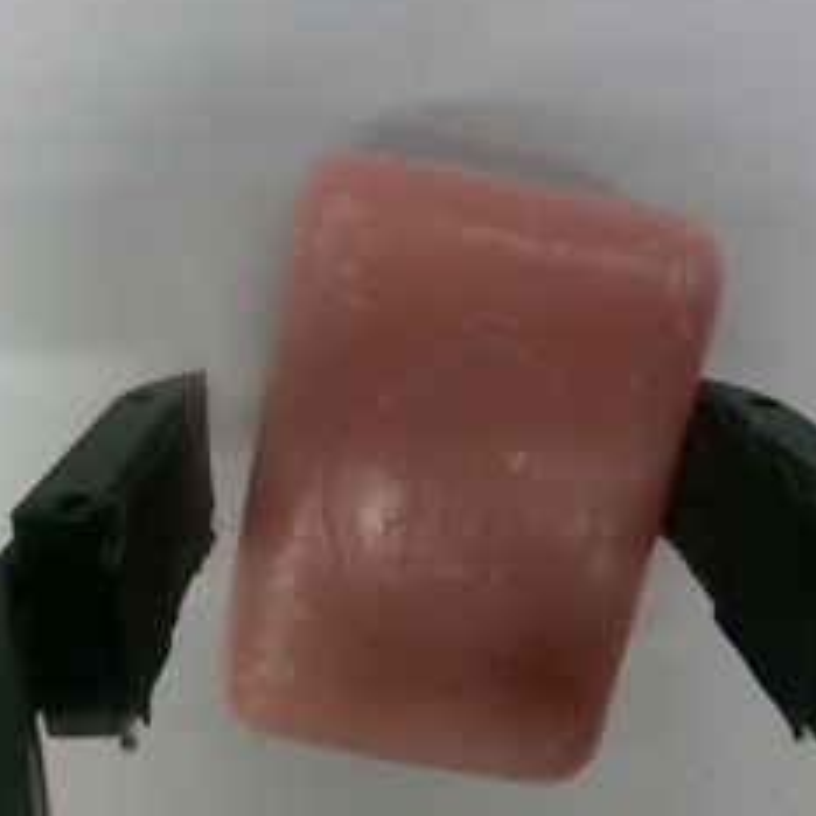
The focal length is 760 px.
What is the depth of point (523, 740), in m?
0.10
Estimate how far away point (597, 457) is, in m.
0.09
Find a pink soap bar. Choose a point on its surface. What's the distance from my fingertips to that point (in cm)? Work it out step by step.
Where the fingertips would meet: pixel (423, 439), depth ~ 11.2 cm
Pink soap bar: pixel (502, 299), depth ~ 8.8 cm
Ahead = object depth - fingertip depth = 8.8 - 11.2 = -2.4 cm
Right of the fingertips ~ 0.7 cm
Down from the fingertips ~ -1.8 cm
Straight-line distance = sqrt(ahead**2 + right**2 + down**2) = sqrt((-2.4)**2 + 0.7**2 + (-1.8)**2) = 3.1 cm
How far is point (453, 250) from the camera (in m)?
0.09
